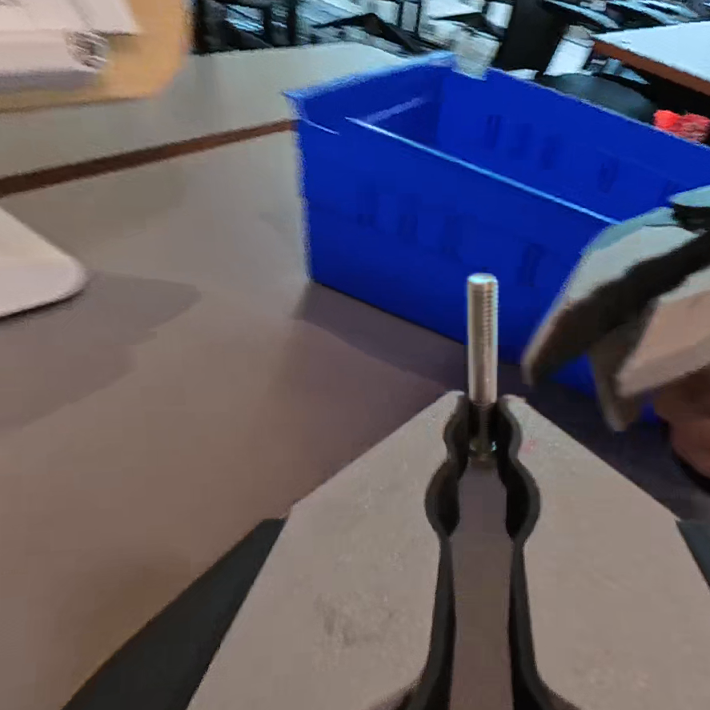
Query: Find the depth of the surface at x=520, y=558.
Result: 85 mm
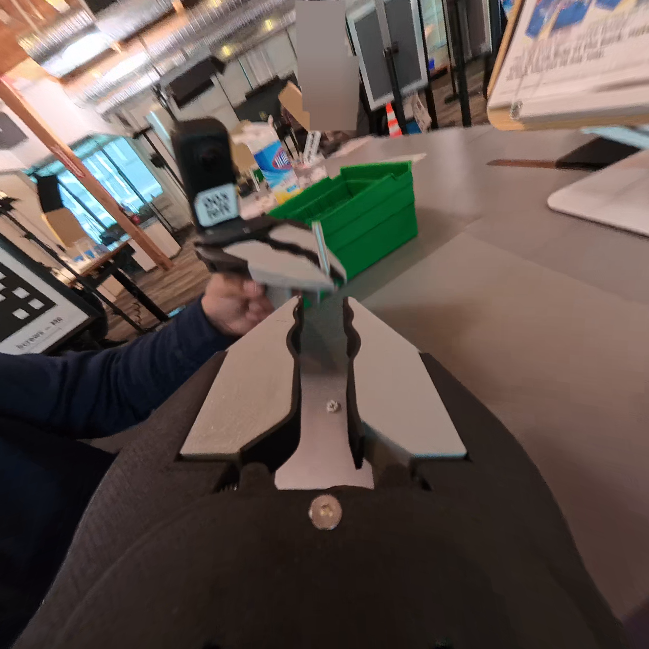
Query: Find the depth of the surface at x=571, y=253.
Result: 257 mm
